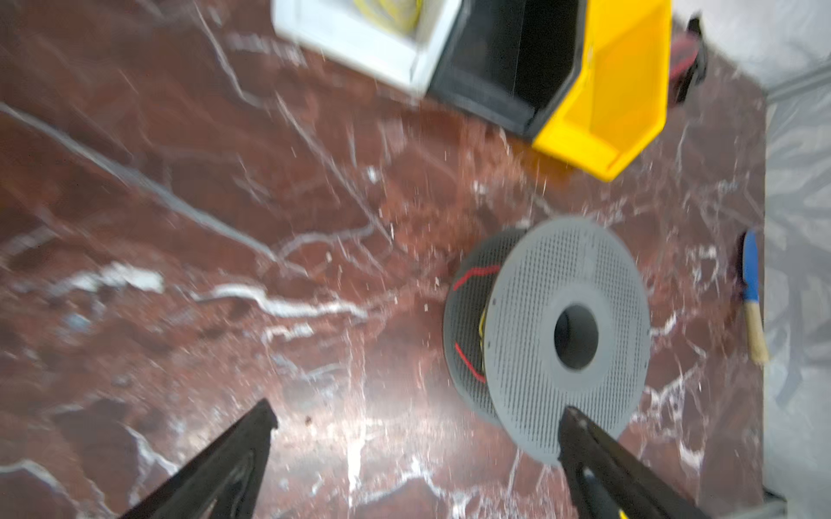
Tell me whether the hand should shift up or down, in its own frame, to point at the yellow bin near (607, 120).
Up.
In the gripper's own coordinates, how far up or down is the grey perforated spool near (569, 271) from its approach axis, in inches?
Down by 1.4 inches.
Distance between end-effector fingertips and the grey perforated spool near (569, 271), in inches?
8.4 inches.
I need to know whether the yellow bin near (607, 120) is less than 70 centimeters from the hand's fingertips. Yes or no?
Yes.
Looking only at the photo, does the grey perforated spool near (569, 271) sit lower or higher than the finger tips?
Higher.
